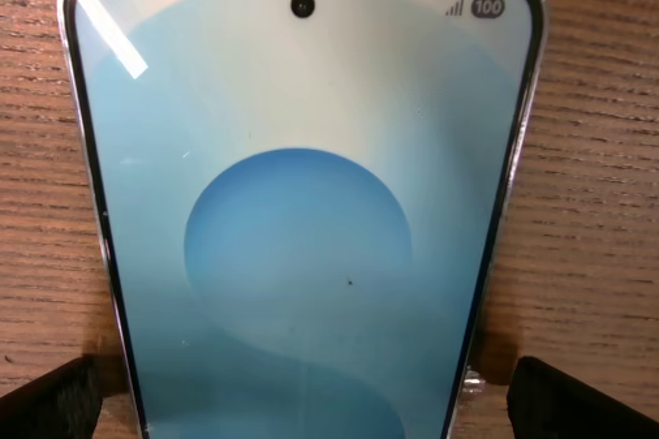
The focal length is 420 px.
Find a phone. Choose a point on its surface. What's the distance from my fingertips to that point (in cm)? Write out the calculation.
Where the fingertips would meet: pixel (304, 380), depth: about 9.5 cm
Phone: pixel (302, 120), depth: about 7.3 cm
Ahead = object depth - fingertip depth = 7.3 - 9.5 = -2.2 cm
Right of the fingertips: about 0.0 cm
Down from the fingertips: about -5.3 cm
Distance = sqrt(ahead^2 + right^2 + down^2) = sqrt((-2.2)^2 + 0.0^2 + (-5.3)^2) = 5.7 cm
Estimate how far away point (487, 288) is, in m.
0.091
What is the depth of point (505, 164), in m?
0.079
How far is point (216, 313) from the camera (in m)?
0.088
